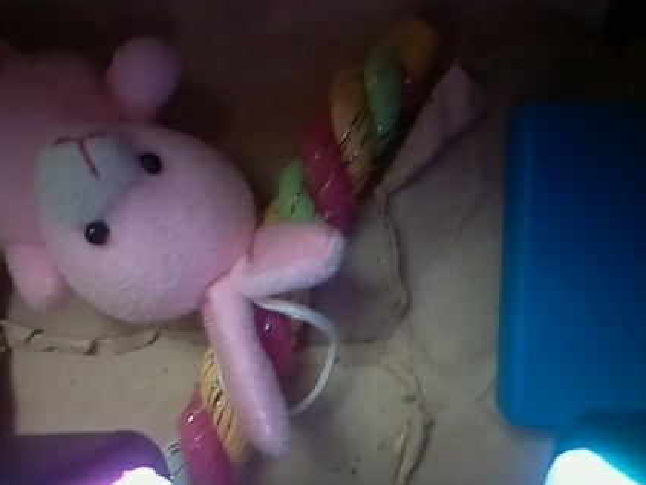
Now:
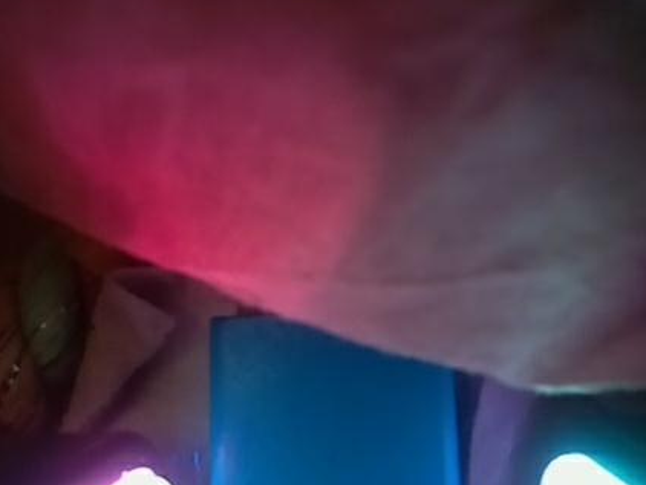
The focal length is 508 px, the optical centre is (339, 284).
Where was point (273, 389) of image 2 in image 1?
[544, 157]
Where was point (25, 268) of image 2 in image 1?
[368, 75]
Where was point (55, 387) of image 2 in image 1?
[383, 158]
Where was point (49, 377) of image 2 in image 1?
[381, 150]
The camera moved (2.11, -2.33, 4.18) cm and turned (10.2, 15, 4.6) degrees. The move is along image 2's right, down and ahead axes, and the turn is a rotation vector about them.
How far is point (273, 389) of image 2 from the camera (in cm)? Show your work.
In image 1: (544, 157)
Lens distortion: small
Corrected for the turn = (544, 157) rotated by (-10.2, -15, -4.6) degrees = (391, 246)
Disparity in y = 246 - 389 = -143 px
Pixels from centre = 246 - 284 = -38 px
Depth = (focal length * move down - pixels from centre * move ahead) / disparity = (508 * (-2.33) - (-38) * 4.18) / (-143) = (-1183.64 - (-158.84)) / (-143) = -1024.8 / (-143) = 7.2 cm
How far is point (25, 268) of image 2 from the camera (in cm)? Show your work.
In image 1: (368, 75)
Lens distortion: too large to triangulate
Depth by eye: about 7.5 cm
